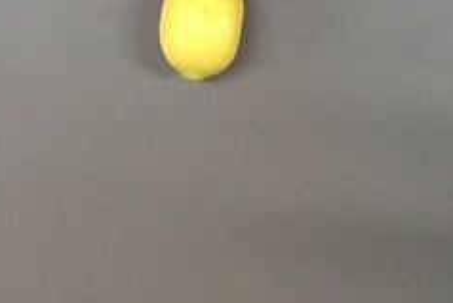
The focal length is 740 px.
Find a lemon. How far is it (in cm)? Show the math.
Location: (206, 6)
Edge pixels: (160, 18), (242, 18)
Size in pixels = 242 - 160 = 82 px
Real size ≈ 6.1 cm
Distance from the camera = focal length × real size / size in pixels = 740 × 6.1 / 82 = 55.0 cm
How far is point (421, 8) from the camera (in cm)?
58.1
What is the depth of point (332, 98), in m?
0.598
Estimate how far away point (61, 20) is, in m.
0.604
